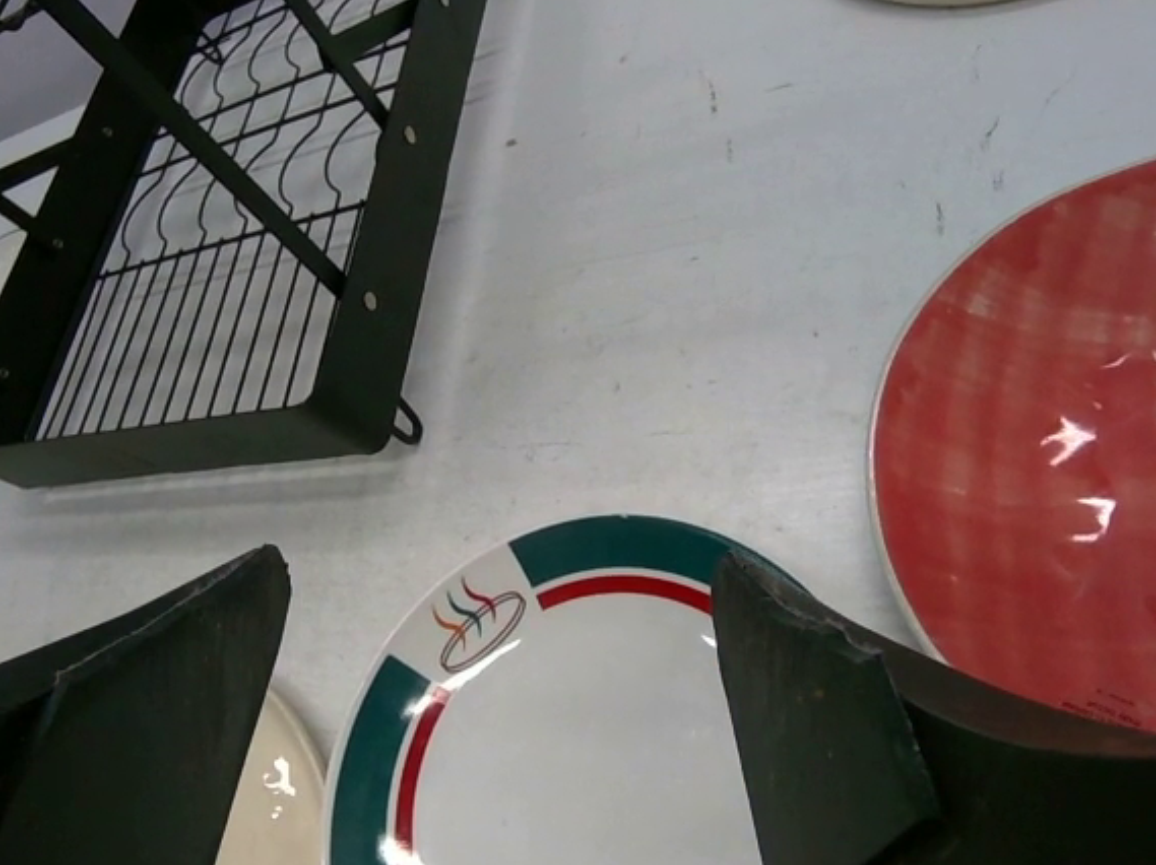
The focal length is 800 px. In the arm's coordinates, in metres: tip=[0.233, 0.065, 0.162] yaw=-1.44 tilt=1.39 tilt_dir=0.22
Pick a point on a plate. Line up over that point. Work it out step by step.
Plate: at (1024, 447)
Spot straight below the gripper: (703, 714)
Gap right in the image: about 0.112 m
Gap up in the image: about 0.071 m
Image right, in the arm's axes = (cos(yaw), sin(yaw)) = (cos(-1.44), sin(-1.44)) = (0.130, -0.991)
Image up, in the arm's axes = (-sin(yaw), cos(yaw)) = (0.991, 0.130)
Move = gap right * image right + gap up * image up = 0.112 * (0.130, -0.991) + 0.071 * (0.991, 0.130) = (0.085, -0.102) m
Goal = tip + move = (0.233, 0.065) + (0.085, -0.102) = (0.318, -0.037) m
Distance to move = sqrt(0.085^2 + (-0.102)^2) = 0.133 m
Lined up to begin with (within 0.02 m)? 0.133 >= 0.02, so no
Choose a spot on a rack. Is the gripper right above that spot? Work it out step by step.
Rack: at (208, 309)
Spot straight below the gripper: (703, 714)
Gap right in the image: about -0.281 m
Gap up in the image: about 0.264 m
Image right, in the arm's axes = (cos(yaw), sin(yaw)) = (cos(-1.44), sin(-1.44)) = (0.130, -0.991)
Image up, in the arm's axes = (-sin(yaw), cos(yaw)) = (0.991, 0.130)
Move = gap right * image right + gap up * image up = -0.281 * (0.130, -0.991) + 0.264 * (0.991, 0.130) = (0.225, 0.313) m
Goal = tip + move = (0.233, 0.065) + (0.225, 0.313) = (0.458, 0.378) m
Distance to move = sqrt(0.225^2 + 0.313^2) = 0.385 m
Lined up (within 0.02 m)? 0.385 >= 0.02, so no
